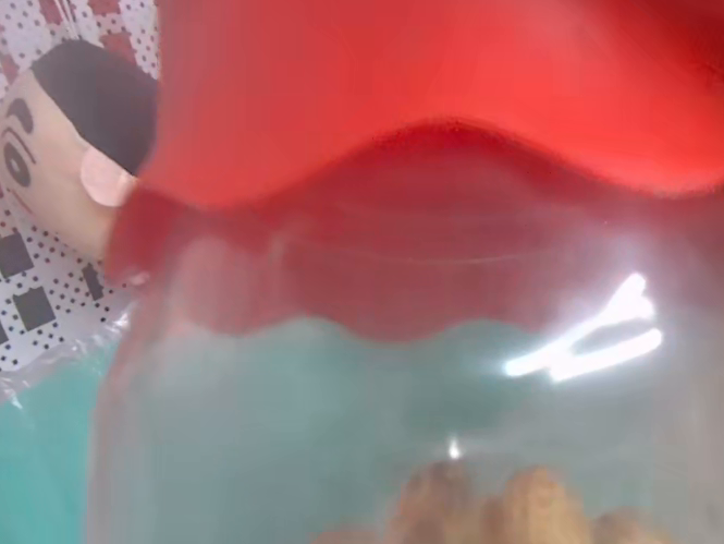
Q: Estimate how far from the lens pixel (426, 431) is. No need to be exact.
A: 0.06 metres
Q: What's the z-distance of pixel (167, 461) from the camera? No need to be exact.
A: 0.06 metres
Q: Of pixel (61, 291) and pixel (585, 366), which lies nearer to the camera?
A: pixel (585, 366)
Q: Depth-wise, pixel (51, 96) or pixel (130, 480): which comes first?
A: pixel (130, 480)
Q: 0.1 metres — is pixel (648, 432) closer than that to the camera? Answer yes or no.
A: yes
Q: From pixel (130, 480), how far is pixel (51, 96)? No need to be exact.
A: 0.39 metres
